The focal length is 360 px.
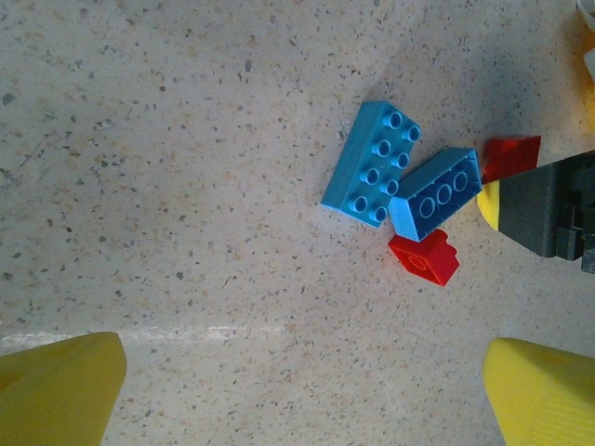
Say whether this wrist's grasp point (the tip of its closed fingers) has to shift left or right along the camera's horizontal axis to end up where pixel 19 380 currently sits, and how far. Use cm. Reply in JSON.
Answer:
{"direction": "left", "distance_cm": 5.4}

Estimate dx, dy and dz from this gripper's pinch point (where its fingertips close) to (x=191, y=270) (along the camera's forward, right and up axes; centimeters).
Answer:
(8.5, -5.4, 1.0)

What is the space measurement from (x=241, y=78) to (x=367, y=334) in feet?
0.599

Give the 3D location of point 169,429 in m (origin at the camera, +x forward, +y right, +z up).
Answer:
(0.192, -0.068, -0.111)

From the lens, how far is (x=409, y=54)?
21.4 centimetres

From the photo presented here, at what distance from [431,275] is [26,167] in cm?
22.3

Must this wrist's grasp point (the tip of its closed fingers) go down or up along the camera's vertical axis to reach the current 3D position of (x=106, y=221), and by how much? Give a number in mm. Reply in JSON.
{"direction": "up", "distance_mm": 35}

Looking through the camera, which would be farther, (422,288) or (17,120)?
(422,288)

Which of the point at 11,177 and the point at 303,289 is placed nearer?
the point at 11,177

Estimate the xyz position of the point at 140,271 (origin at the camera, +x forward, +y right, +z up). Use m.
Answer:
(0.166, -0.072, -0.023)

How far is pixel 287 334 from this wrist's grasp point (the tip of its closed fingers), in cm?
12.8

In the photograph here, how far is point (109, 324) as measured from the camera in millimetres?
164

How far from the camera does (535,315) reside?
370 millimetres

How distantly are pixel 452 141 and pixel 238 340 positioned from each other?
19.2cm

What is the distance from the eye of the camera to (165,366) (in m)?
0.183

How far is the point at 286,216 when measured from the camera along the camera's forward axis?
19.8cm

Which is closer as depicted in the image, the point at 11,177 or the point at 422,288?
the point at 11,177

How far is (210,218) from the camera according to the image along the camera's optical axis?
0.177 m

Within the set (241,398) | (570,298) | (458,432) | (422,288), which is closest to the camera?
(241,398)

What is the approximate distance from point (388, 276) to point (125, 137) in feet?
0.594

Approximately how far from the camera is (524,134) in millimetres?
290

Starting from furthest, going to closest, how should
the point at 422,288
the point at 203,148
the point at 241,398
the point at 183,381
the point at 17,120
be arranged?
the point at 422,288
the point at 241,398
the point at 183,381
the point at 203,148
the point at 17,120

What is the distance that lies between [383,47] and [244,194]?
0.379ft

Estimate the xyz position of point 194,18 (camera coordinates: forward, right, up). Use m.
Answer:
(0.153, -0.044, 0.087)

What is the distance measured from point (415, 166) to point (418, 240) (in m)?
0.050

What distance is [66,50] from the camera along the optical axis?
0.134 metres

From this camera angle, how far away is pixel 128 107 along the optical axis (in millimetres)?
149
